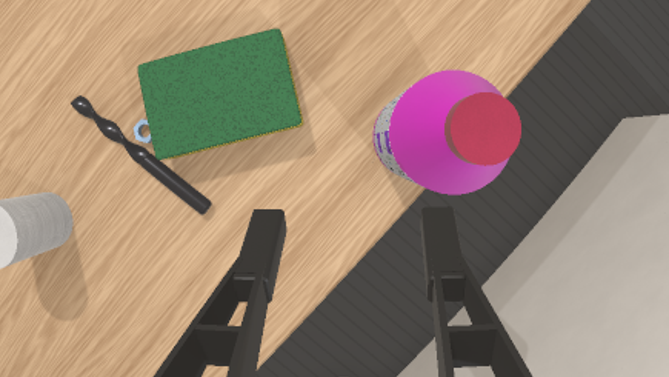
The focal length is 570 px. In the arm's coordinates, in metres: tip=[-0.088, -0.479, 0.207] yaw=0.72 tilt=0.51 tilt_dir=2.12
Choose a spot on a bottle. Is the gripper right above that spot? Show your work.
Bottle: pixel (466, 133)
Spot straight below the gripper: (339, 174)
Error right in the image ≈ 0.048 m
Error up in the image ≈ 0.026 m
Image right, in the arm's axes = (cos(yaw), sin(yaw)) = (cos(0.72), sin(0.72)) = (0.752, 0.659)
Image up, in the arm's axes = (-sin(yaw), cos(yaw)) = (-0.659, 0.752)
Move = error right × image right + error up × image up = 0.048 × (0.752, 0.659) + 0.026 × (-0.659, 0.752) = (0.019, 0.051) m
Target = tip + move = (-0.088, -0.479) + (0.019, 0.051) = (-0.069, -0.428) m
Distance to move = √(0.019² + 0.051²) = 0.054 m
Lined up (within 0.02 m)? 0.054 ≥ 0.02, so no
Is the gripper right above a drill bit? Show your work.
Drill bit: pixel (145, 159)
Spot straight below the gripper: (339, 174)
Error right in the image ≈ -0.143 m
Error up in the image ≈ 0.014 m
Image right, in the arm's axes = (cos(yaw), sin(yaw)) = (cos(0.72), sin(0.72)) = (0.752, 0.659)
Image up, in the arm's axes = (-sin(yaw), cos(yaw)) = (-0.659, 0.752)
Move = error right × image right + error up × image up = -0.143 × (0.752, 0.659) + 0.014 × (-0.659, 0.752) = (-0.117, -0.084) m
Target = tip + move = (-0.088, -0.479) + (-0.117, -0.084) = (-0.205, -0.563) m
Distance to move = √((-0.117)² + (-0.084)²) = 0.144 m
Lined up (within 0.02 m)? 0.144 ≥ 0.02, so no
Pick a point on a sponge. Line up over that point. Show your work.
Sponge: pixel (220, 94)
Spot straight below the gripper: (339, 174)
Error right in the image ≈ -0.081 m
Error up in the image ≈ 0.058 m
Image right, in the arm's axes = (cos(yaw), sin(yaw)) = (cos(0.72), sin(0.72)) = (0.752, 0.659)
Image up, in the arm's axes = (-sin(yaw), cos(yaw)) = (-0.659, 0.752)
Move = error right × image right + error up × image up = -0.081 × (0.752, 0.659) + 0.058 × (-0.659, 0.752) = (-0.099, -0.010) m
Target = tip + move = (-0.088, -0.479) + (-0.099, -0.010) = (-0.187, -0.489) m
Distance to move = √((-0.099)² + (-0.010)²) = 0.100 m
Lined up before the move (within 0.02 m)? 0.100 ≥ 0.02, so no
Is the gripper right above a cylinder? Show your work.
Cylinder: pixel (17, 228)
Spot straight below the gripper: (339, 174)
Error right in the image ≈ -0.214 m
Error up in the image ≈ -0.028 m
Image right, in the arm's axes = (cos(yaw), sin(yaw)) = (cos(0.72), sin(0.72)) = (0.752, 0.659)
Image up, in the arm's axes = (-sin(yaw), cos(yaw)) = (-0.659, 0.752)
Move = error right × image right + error up × image up = -0.214 × (0.752, 0.659) + (-0.028) × (-0.659, 0.752) = (-0.142, -0.162) m
Target = tip + move = (-0.088, -0.479) + (-0.142, -0.162) = (-0.230, -0.641) m
Distance to move = √((-0.142)² + (-0.162)²) = 0.215 m
Lined up (within 0.02 m)? 0.215 ≥ 0.02, so no
